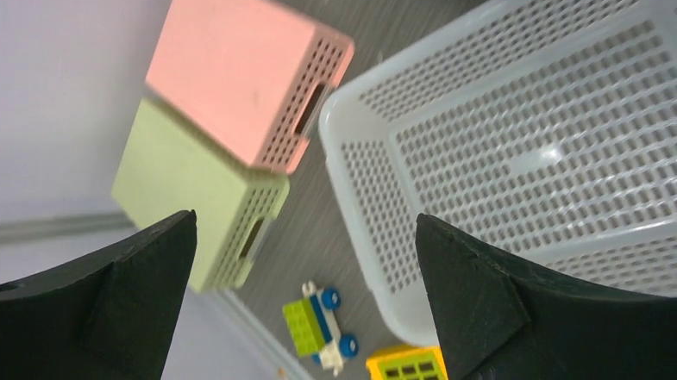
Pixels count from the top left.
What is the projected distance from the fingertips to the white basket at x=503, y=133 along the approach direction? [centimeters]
20.8 cm
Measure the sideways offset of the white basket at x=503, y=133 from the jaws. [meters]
right: 0.209 m
